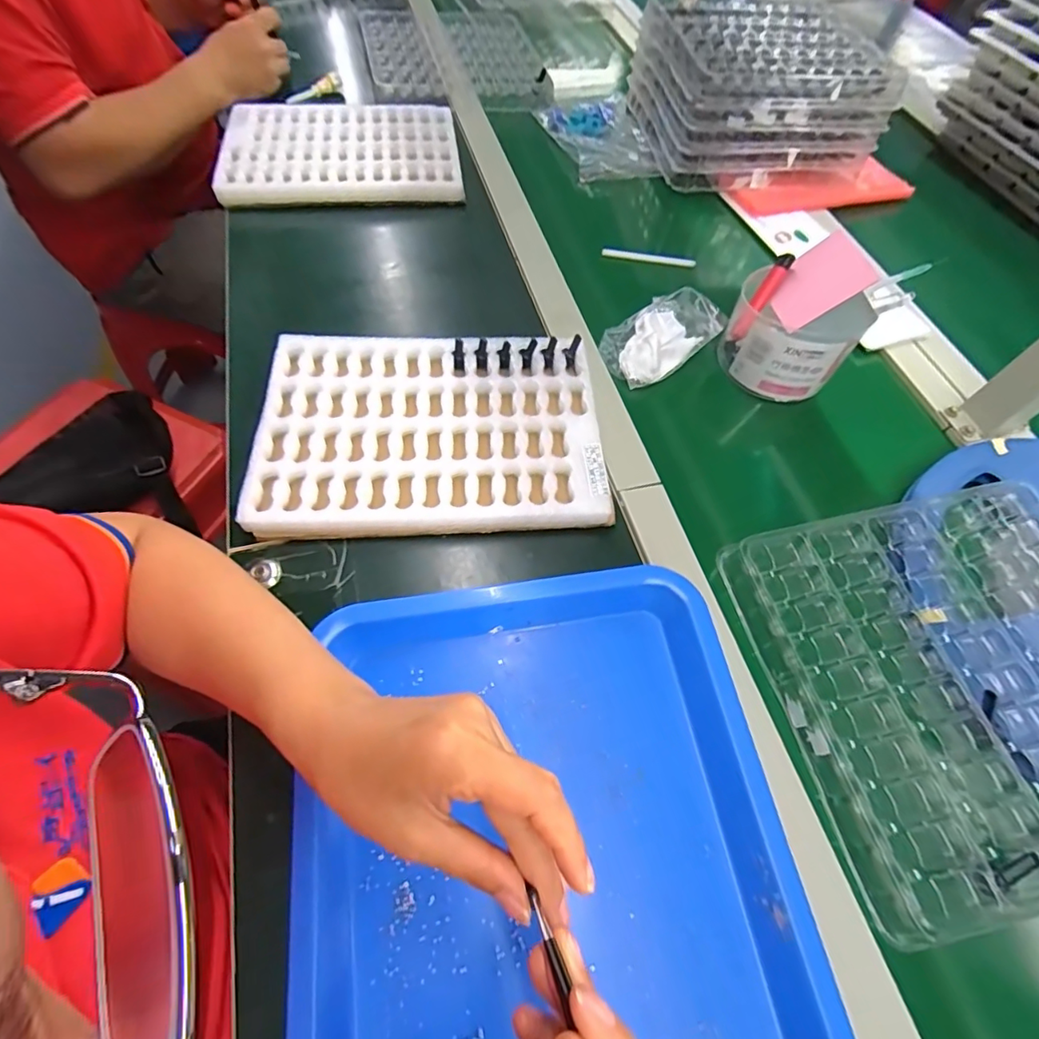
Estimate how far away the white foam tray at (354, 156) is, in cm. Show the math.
Endpoints: (217, 160), (459, 155)
Actual size ≈ 30.0 cm
Size in the image = √((459 − 217)² + (160 − 155)²) = 242 px
Focal length ≈ 530 px
Depth = focal length × actual size / size in the image = 530 × 30.0 / 242 = 65.7 cm
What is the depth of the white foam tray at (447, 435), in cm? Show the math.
Endpoints: (251, 447), (602, 447)
Actual size ≈ 29.5 cm
Size in the image = 602 − 251 = 351 px
Depth = focal length × actual size / size in the image = 530 × 29.5 / 351 = 44.5 cm
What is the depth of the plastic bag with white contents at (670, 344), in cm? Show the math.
Endpoints: (609, 371), (713, 303)
Actual size ≈ 12.3 cm
Size in the image = √((713 − 609)² + (371 − 303)²) = 124 px
Depth = focal length × actual size / size in the image = 530 × 12.3 / 124 = 52.6 cm
